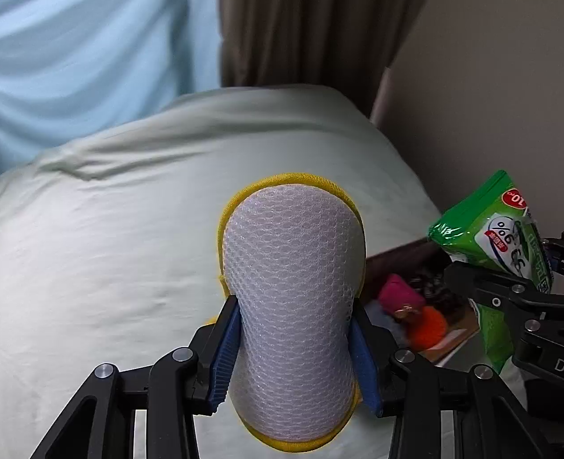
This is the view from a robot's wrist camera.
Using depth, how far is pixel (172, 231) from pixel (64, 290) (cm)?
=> Looks like 24.4 centimeters.
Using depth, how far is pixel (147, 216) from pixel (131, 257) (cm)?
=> Looks like 8.6 centimeters.
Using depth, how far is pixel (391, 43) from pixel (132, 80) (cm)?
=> Looks like 80.1 centimeters.
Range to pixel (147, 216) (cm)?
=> The depth is 46.8 centimeters.
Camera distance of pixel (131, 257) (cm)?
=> Approximately 42.2 centimeters.
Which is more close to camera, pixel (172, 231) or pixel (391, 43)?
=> It's pixel (172, 231).
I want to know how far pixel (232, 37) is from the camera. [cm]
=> 55.7 centimeters from the camera.
